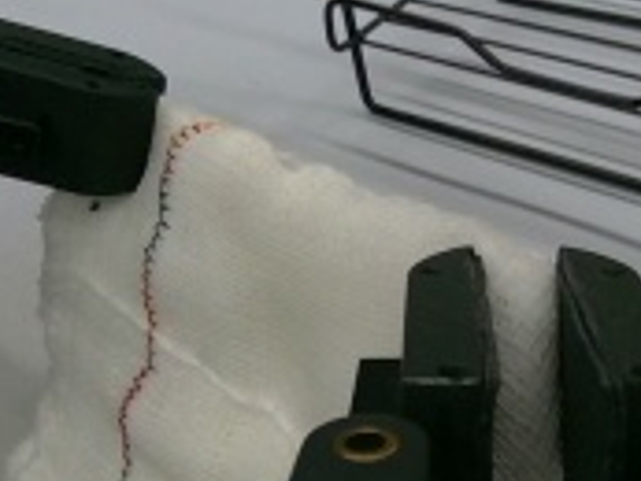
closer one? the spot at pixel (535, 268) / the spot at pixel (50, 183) the spot at pixel (535, 268)
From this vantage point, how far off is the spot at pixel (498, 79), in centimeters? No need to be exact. 33 cm
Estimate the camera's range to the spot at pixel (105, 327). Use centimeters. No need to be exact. 17 cm
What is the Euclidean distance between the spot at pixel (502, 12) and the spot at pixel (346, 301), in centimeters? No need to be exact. 29 cm
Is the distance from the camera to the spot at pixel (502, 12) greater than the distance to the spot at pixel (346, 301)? yes
